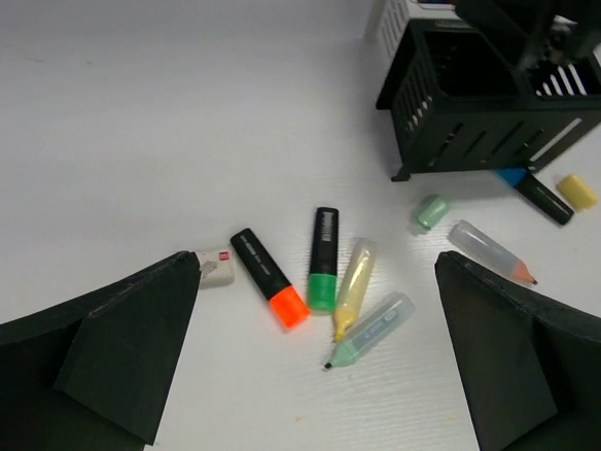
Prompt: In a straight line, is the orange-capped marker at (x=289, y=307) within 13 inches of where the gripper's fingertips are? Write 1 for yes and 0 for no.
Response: 1

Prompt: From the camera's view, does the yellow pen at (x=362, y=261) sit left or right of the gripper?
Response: Right

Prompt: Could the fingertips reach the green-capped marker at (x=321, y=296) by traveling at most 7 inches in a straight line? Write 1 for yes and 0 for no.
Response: 0

